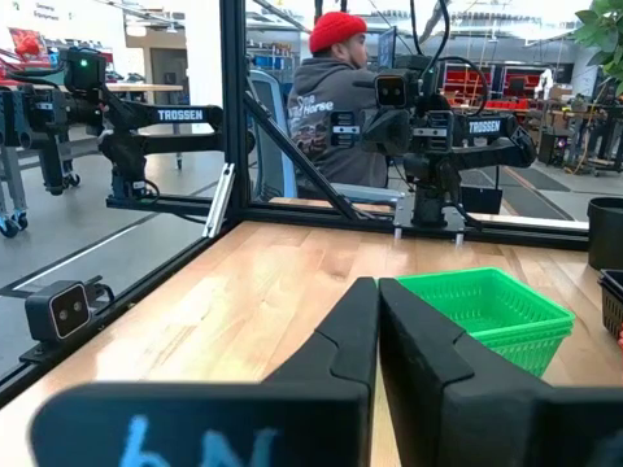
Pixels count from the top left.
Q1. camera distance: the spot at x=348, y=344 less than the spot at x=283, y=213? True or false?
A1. True.

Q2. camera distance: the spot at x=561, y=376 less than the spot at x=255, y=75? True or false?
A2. True.

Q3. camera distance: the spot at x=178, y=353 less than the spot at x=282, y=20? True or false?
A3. True.

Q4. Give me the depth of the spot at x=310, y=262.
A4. 63.8 cm.

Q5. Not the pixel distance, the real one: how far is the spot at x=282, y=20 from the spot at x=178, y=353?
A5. 456.2 cm.

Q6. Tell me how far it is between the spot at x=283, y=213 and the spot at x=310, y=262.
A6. 20.7 cm.

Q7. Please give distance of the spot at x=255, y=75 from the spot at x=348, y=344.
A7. 126.2 cm.

